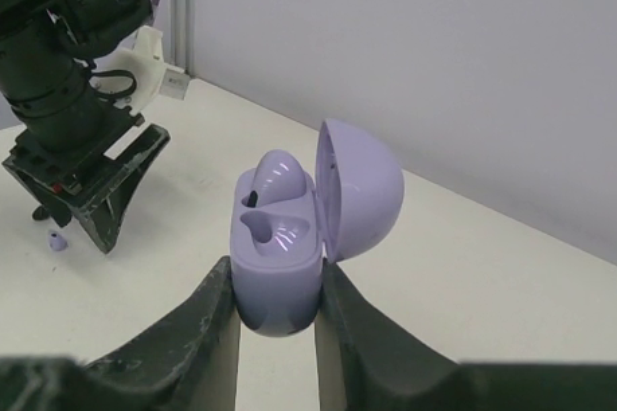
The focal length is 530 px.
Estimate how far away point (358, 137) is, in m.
0.121
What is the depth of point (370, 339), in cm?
9.0
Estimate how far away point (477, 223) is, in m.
0.602
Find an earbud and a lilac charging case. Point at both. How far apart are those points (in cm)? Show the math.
Earbud: at (280, 177), depth ≈ 12.9 cm
Lilac charging case: at (289, 218), depth ≈ 12.1 cm
Gap in the image plane ≈ 1.0 cm
Depth gap = 12.9 - 12.1 = 0.8 cm
Total distance = √(gap in the image plane² + depth gap²) = √(1.0² + 0.8²) = 1.3 cm
